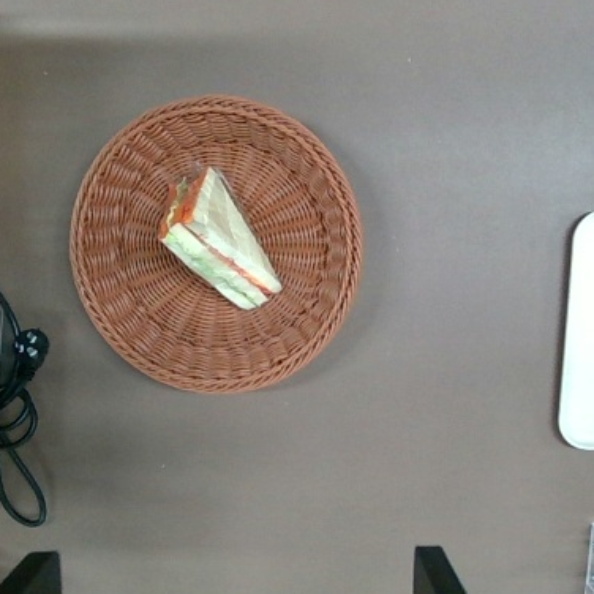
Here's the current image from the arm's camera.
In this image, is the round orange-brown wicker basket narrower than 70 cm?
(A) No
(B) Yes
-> (B)
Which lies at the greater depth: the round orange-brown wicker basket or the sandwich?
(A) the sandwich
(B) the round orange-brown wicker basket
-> (B)
